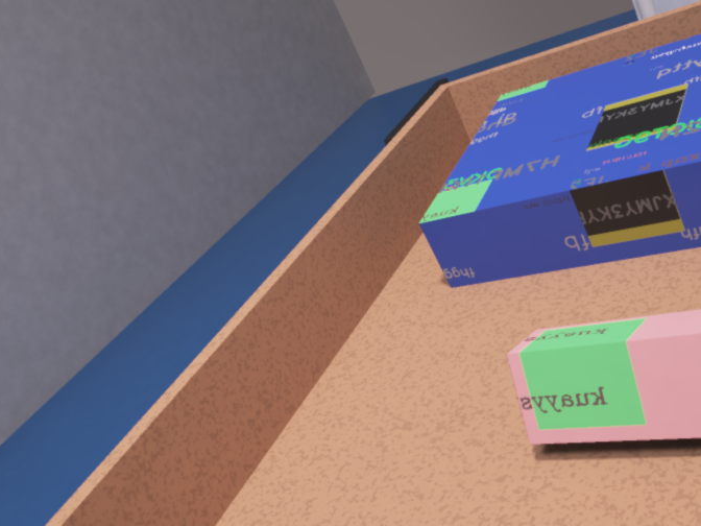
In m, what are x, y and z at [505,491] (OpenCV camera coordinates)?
(0.071, 0.104, 0.395)

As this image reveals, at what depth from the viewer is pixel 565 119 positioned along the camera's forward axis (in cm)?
61.0

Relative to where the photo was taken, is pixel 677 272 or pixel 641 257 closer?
pixel 677 272

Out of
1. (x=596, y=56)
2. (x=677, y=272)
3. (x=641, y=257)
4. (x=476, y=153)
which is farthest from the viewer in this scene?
(x=596, y=56)

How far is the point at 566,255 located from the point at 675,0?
3.960 feet

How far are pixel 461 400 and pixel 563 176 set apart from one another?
0.518 feet

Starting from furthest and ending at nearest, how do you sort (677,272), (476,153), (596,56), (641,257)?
1. (596,56)
2. (476,153)
3. (641,257)
4. (677,272)

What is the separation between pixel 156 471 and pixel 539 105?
1.290 feet

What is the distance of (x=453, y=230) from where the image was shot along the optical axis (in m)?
0.567

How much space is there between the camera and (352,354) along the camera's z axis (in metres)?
0.576

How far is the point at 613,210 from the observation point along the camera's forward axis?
1.677 ft

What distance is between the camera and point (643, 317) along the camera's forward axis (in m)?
0.391

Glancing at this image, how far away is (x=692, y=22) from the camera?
2.190ft

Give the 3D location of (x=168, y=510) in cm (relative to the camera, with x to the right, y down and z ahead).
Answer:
(-9.5, 12.9, 44.7)

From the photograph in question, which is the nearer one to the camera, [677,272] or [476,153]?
[677,272]

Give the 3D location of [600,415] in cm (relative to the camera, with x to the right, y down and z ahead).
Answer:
(10.8, 6.6, 37.5)

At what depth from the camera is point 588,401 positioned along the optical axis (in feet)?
1.235

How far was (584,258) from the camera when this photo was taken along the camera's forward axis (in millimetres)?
539

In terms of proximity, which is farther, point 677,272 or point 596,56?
point 596,56

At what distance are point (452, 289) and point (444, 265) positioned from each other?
0.74 inches

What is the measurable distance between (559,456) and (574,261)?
17.5 cm

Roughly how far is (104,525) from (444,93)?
0.501 m

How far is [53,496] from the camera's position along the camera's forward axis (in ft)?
8.911
